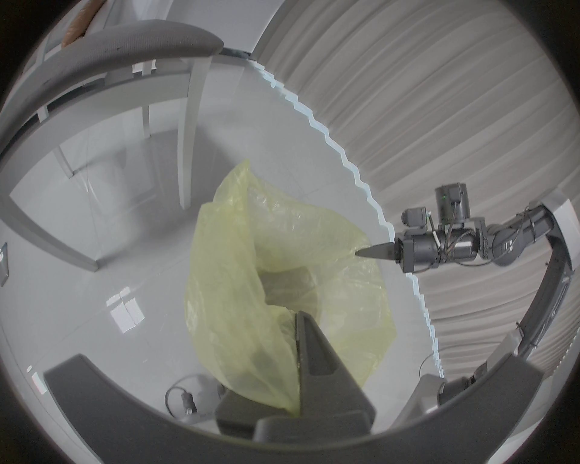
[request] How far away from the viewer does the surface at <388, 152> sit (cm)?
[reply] About 94.3 cm
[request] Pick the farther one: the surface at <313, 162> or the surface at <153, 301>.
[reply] The surface at <313, 162>
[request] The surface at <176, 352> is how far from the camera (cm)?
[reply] About 28.6 cm
